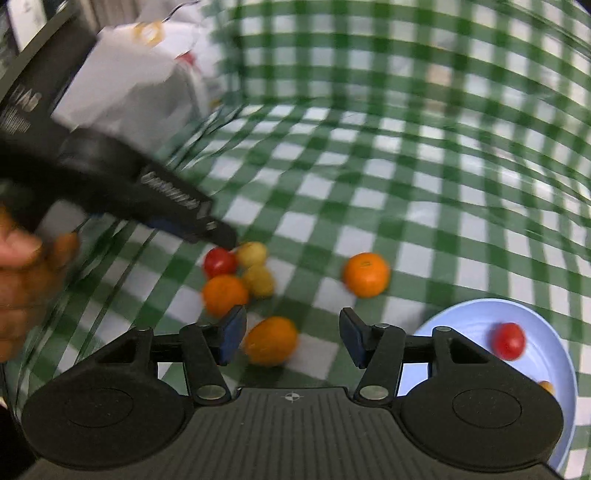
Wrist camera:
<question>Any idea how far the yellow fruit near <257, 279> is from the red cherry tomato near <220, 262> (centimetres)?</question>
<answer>Approx. 3.8 centimetres</answer>
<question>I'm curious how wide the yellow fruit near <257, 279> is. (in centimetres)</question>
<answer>Approx. 2.4 centimetres</answer>
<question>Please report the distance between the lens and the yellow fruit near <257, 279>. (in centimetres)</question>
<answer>Approx. 23.2 centimetres</answer>
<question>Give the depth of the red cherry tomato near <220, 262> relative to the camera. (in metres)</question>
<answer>Approx. 0.241 metres</answer>
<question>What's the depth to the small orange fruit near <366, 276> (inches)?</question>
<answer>Approx. 8.8 inches</answer>
